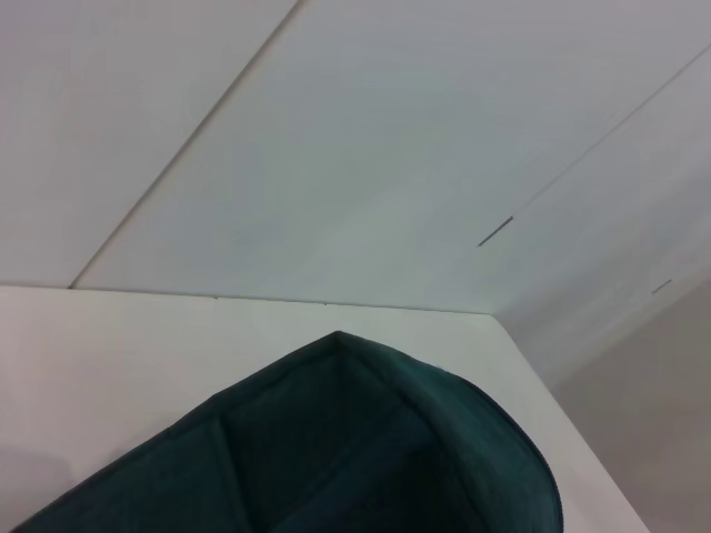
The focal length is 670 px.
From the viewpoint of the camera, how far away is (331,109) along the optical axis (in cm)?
36.8

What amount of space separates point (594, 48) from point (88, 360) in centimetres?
36.7

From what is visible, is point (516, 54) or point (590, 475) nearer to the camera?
point (516, 54)

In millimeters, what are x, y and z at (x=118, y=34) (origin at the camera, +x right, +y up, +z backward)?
(-92, 94, -272)

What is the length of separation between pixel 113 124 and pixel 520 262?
1.674 ft

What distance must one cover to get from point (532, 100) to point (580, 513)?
436 mm

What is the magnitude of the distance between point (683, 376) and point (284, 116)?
1284 mm

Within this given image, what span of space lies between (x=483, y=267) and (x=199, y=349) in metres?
0.345

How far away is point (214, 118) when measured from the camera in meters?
0.333

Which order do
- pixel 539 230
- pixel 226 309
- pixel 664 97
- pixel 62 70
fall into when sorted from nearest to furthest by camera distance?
pixel 62 70 < pixel 226 309 < pixel 664 97 < pixel 539 230

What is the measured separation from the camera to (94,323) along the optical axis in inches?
15.31

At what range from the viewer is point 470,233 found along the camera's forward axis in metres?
0.597

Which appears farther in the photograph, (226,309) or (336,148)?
(226,309)

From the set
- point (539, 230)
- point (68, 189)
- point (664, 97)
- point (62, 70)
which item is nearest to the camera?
point (62, 70)

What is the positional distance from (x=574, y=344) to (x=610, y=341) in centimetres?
18.7

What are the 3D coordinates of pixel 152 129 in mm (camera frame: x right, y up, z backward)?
(-92, 66, -320)

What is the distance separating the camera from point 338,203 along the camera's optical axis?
45.1 cm

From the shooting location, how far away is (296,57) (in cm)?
32.6

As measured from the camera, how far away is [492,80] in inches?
16.49

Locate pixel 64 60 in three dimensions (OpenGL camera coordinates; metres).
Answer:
(-0.112, 0.083, -0.270)

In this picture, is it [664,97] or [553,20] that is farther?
[664,97]

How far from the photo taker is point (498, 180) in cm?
53.6

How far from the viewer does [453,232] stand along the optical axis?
0.580m
